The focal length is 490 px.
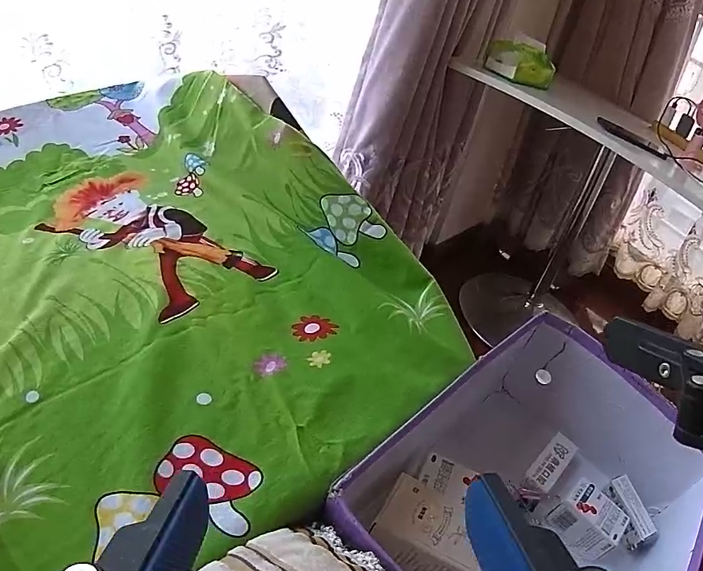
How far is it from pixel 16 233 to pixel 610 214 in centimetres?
165.1

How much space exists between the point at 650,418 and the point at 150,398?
0.442 m

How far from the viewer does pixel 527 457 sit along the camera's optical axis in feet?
1.466

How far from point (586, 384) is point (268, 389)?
1.057ft

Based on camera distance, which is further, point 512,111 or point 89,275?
point 512,111

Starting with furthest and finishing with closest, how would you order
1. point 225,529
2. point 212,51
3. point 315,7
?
point 315,7 → point 212,51 → point 225,529

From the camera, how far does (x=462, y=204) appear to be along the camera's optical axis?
156.0cm

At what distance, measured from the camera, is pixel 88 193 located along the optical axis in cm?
48.4

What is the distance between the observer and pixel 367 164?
3.547ft

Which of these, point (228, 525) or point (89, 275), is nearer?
point (228, 525)

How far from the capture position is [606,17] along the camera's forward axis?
121.2 centimetres

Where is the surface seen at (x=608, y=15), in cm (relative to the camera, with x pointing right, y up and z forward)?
(78.4, 85.7, 120.5)

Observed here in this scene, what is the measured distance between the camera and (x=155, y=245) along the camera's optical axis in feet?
1.395

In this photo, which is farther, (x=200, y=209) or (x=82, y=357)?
(x=200, y=209)

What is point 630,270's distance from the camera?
1.596m

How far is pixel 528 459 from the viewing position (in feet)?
1.459

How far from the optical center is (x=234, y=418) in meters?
0.303

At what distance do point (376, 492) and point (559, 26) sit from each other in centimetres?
152.6

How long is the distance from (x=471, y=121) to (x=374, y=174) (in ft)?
1.274

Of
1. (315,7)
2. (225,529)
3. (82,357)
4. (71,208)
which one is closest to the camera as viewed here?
(225,529)

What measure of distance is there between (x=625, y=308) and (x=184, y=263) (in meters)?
1.691

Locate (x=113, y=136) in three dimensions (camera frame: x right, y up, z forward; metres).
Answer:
(-0.304, 0.203, 0.569)

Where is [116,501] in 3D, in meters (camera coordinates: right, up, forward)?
(-0.134, -0.120, 0.237)
